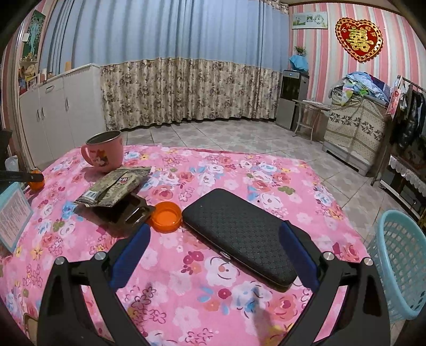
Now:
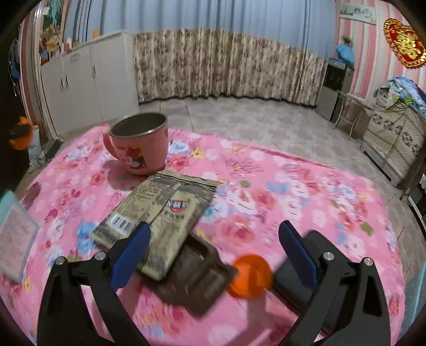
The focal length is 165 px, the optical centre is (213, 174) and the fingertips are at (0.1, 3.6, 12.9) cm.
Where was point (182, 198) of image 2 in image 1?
[128, 176]
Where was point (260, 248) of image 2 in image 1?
[176, 200]
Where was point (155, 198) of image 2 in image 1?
[112, 178]
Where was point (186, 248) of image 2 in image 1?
[130, 204]
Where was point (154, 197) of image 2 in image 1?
[112, 177]
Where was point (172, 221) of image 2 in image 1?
[120, 186]
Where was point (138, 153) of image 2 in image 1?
[103, 154]
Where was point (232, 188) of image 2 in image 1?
[164, 172]
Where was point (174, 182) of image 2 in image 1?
[125, 170]
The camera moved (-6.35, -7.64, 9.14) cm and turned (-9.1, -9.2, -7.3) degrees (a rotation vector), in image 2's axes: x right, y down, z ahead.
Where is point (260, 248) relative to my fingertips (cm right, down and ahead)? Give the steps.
In image 1: (176, 200)
Lens distortion: too large to triangulate
Depth by eye: about 14.7 cm
Right of the camera: about 4.7 cm
Down from the camera: about 7.3 cm
From the fingertips = (right, down, depth) - fingertips = (4.7, 7.3, 14.7) - (0.1, 3.6, 12.9) = (4.6, 3.7, 1.8) cm
Between the fingers? no
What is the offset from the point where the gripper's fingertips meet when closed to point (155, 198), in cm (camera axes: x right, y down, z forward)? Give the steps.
In image 1: (112, 178)
Lens distortion: noticeable, but triangulation still works here
Without the rotation = (112, 178) rotated by (9.1, 9.2, 7.3) degrees = (146, 142)
Disparity in y = 142 - 198 = -56 px
Pixels from centre = 142 - 174 = -32 px
Depth = (focal length * move down - pixels from centre * move ahead) / disparity = (165 * (-7.64) - (-32) * 9.14) / (-56) = (-1260.6 - (-292.48)) / (-56) = -968.12 / (-56) = 17.3 cm
Right of the camera: about -6.5 cm
Down from the camera: about 2.6 cm
From the fingertips = (right, down, depth) - fingertips = (-6.5, 2.6, 17.3) - (0.1, 3.6, 12.9) = (-6.6, -1.0, 4.4) cm
Between the fingers? no
